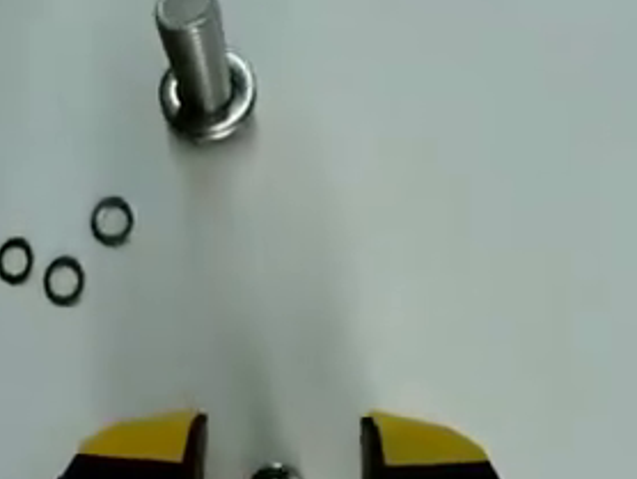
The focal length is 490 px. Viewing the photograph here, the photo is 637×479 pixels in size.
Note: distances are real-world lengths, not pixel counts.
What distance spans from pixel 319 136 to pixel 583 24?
0.165 m

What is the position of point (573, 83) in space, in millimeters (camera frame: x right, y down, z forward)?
(127, -73, 206)

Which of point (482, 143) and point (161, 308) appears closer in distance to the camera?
point (161, 308)

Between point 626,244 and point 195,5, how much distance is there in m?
0.200

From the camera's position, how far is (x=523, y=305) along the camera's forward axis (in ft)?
0.591

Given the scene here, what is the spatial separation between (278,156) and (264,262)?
41 millimetres

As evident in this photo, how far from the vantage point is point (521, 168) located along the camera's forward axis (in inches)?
7.60

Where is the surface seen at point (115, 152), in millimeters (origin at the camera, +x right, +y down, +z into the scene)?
(-80, -34, 180)

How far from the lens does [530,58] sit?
0.678ft

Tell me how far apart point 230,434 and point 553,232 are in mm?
150

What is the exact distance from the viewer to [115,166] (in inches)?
7.02

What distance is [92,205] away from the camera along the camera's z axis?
0.571ft

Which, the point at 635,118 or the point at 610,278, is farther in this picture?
the point at 635,118

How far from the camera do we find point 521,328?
7.01 inches

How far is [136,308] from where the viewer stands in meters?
0.167

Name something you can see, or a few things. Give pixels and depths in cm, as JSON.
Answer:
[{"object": "large upright bolt", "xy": [198, 58], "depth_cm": 13.4}]

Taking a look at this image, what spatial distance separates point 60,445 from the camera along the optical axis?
0.153m
